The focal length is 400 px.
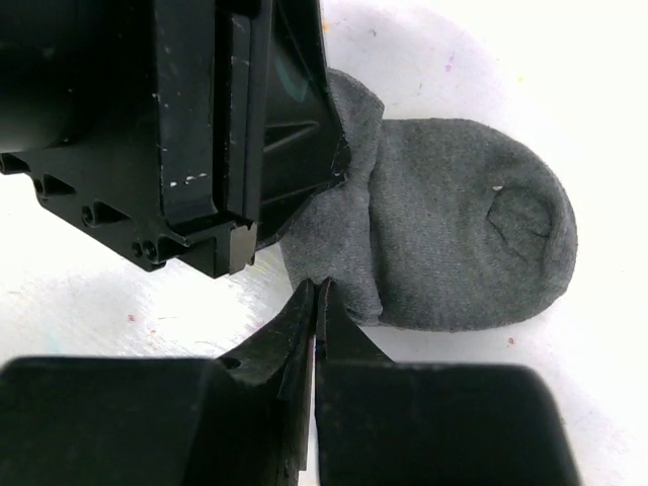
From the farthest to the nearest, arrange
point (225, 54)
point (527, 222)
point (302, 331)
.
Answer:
point (527, 222)
point (302, 331)
point (225, 54)

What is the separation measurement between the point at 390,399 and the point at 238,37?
0.064 m

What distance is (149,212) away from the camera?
7.7 cm

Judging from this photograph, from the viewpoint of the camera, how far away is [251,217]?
0.286 ft

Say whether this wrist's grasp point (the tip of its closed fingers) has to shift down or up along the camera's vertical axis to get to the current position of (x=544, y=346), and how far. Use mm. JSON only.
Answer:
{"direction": "down", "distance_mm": 27}

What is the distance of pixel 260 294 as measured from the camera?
6.84 inches

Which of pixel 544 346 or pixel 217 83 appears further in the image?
pixel 544 346

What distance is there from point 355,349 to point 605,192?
15.1 cm

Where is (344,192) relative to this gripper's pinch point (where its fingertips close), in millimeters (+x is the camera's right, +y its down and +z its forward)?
(10, -37, 7)

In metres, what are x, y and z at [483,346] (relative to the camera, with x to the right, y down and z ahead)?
(0.065, 0.046, 0.171)

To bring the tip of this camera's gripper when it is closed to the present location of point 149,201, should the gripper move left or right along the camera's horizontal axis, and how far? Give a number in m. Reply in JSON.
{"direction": "left", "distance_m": 0.030}

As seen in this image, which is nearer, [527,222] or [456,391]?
[456,391]

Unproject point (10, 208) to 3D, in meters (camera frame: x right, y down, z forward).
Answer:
(-0.145, -0.015, 0.178)

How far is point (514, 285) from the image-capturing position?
0.155m

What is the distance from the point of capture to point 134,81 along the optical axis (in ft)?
0.206

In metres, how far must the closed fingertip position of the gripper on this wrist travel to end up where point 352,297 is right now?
0.013

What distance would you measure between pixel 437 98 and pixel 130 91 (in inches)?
5.57

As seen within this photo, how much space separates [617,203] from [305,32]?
0.154 m

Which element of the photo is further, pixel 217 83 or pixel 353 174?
pixel 353 174

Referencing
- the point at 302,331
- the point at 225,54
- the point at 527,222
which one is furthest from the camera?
the point at 527,222

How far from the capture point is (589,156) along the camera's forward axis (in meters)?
0.172

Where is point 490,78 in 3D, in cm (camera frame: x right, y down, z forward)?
(7.0, -7.2, 17.4)

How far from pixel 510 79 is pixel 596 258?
87 mm

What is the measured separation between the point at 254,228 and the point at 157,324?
11.1cm

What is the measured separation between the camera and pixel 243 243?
0.088 meters

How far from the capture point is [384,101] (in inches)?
6.90

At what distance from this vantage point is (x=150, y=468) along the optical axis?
29 mm
